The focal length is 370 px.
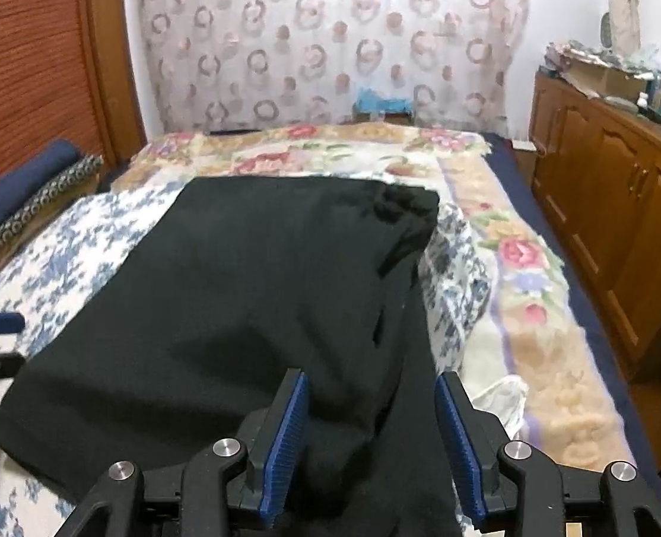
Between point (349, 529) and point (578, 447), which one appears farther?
point (578, 447)

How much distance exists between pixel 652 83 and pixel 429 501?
1766 mm

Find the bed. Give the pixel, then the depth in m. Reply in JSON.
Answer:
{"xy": [528, 307], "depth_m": 0.576}

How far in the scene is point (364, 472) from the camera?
0.131 metres

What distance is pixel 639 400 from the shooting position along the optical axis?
825mm

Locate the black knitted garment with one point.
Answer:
[239, 319]

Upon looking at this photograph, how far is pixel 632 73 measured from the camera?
943 millimetres

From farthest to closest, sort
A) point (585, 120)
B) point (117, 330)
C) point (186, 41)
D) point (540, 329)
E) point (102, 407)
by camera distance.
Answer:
point (186, 41) > point (585, 120) > point (540, 329) > point (117, 330) > point (102, 407)

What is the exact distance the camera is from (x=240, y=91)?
6.547 feet

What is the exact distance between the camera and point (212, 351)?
18.7 cm

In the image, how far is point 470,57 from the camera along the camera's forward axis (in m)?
1.656

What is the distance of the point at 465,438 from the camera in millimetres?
75

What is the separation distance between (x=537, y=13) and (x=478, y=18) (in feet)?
1.211

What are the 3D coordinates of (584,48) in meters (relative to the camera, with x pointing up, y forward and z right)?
(1.017, 1.114, 1.094)

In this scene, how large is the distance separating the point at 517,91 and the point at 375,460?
221.9cm

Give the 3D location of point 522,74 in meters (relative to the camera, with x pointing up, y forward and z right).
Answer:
(1.142, 1.676, 1.066)

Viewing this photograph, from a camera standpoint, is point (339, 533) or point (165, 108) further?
point (165, 108)

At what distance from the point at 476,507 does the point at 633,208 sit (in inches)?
52.37

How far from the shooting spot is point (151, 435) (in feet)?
0.532
